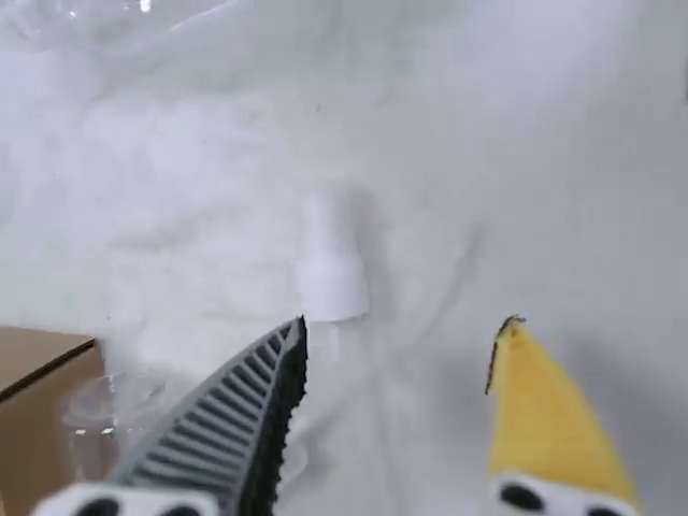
how about the spot at pixel (562, 435), is it farther than 3.7 cm from the camera
Yes
How far into the scene is the spot at pixel (188, 274), counting from the camera? Roughly is fine. Reply in plain English.
Seen from the camera, the spot at pixel (188, 274) lies at a depth of 19 cm.
How much is the distance from the spot at pixel (618, 176) to the spot at pixel (188, 274)? Roughly is fine. Reply in plain English.
The spot at pixel (618, 176) and the spot at pixel (188, 274) sit about 15 cm from each other.
Please tell me the depth of the spot at pixel (618, 176) as seen from the camera. Roughly is fine. Reply in plain English.
In camera coordinates, the spot at pixel (618, 176) has a depth of 15 cm.
Distance from the spot at pixel (403, 318) to the spot at pixel (368, 140)? Roughly is fine. Reply in plain English.
The direct distance between the spot at pixel (368, 140) and the spot at pixel (403, 318) works out to 6 cm.
depth of the spot at pixel (403, 318)
Roughly is fine. Reply in plain English.
The spot at pixel (403, 318) lies at roughly 17 cm from the camera.
